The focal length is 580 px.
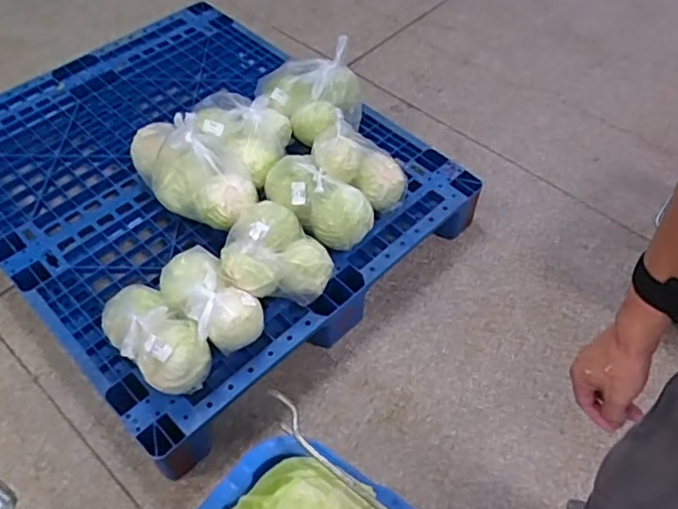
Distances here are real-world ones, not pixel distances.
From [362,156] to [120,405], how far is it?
0.723 metres

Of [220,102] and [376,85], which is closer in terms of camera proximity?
[220,102]

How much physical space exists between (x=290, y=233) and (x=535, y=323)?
0.612 m

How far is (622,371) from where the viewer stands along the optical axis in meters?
0.567

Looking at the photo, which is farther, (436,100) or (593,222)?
(436,100)

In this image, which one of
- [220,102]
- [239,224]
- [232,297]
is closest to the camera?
[232,297]

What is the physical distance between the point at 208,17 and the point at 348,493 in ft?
5.636

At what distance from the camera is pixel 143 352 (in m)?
1.020

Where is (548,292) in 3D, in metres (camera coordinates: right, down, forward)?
(0.506, 0.093, 1.407)

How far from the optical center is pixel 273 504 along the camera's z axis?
2.038 ft

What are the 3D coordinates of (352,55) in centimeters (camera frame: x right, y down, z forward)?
(5.1, -74.8, 219.4)

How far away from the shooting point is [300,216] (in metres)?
1.284

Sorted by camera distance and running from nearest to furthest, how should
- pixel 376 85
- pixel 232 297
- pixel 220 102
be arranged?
pixel 232 297, pixel 220 102, pixel 376 85

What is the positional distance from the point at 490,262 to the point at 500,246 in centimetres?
6.3

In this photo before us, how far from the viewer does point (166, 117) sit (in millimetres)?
1673

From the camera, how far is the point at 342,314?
124.5 cm

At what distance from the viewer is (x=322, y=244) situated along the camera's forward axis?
127.6 centimetres

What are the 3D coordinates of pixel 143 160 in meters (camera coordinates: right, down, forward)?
(-0.466, -0.224, 1.387)

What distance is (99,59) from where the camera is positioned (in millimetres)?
1799

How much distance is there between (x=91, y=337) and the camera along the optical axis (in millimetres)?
1209

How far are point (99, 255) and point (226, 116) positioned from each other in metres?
0.457

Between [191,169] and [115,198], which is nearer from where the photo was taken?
[191,169]

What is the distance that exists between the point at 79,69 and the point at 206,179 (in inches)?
31.82
